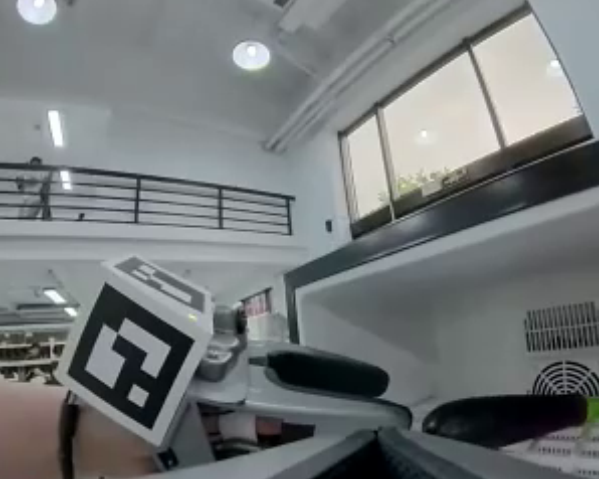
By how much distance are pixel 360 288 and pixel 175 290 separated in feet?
0.507

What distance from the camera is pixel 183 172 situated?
4717mm

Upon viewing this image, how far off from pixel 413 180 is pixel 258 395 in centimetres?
402.9

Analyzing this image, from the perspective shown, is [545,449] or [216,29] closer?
[545,449]

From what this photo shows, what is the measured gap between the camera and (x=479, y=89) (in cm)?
309.4

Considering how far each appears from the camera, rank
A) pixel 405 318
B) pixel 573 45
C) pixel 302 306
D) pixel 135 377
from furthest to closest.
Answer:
pixel 573 45
pixel 405 318
pixel 302 306
pixel 135 377

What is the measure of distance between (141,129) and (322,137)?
9.277 feet

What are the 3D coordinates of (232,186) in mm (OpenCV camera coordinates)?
(-1096, -861, 5062)

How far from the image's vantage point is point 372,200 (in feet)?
14.328

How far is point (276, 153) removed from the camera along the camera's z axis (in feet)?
18.697

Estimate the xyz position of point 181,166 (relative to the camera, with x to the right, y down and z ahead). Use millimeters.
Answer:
(-1808, -1124, 4723)

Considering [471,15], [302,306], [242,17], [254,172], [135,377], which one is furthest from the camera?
[254,172]

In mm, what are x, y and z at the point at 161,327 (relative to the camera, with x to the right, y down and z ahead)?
(-64, 38, 136)

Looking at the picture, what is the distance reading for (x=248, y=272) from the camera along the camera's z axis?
5576mm

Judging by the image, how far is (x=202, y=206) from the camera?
4763 millimetres

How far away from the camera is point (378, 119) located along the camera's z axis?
4441mm

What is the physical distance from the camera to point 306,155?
5.418 m

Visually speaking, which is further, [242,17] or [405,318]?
[242,17]

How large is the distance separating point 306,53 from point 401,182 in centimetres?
249.8

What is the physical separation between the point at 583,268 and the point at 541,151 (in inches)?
126.06

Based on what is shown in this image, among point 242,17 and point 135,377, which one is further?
point 242,17

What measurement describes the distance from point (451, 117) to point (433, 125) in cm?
27.4

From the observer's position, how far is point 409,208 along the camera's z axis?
378.9 cm
